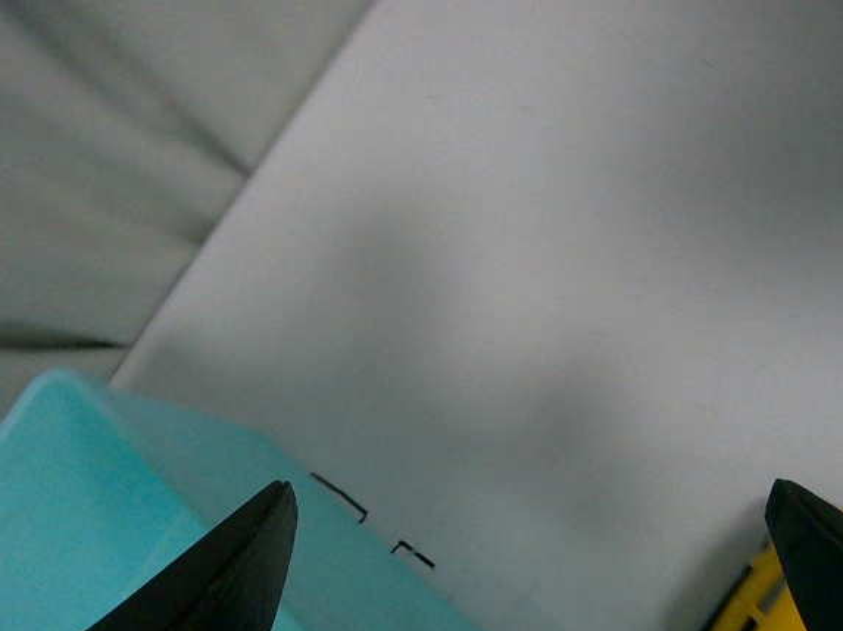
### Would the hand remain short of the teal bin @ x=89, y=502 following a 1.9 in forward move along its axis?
yes

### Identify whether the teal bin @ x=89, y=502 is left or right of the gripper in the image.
left

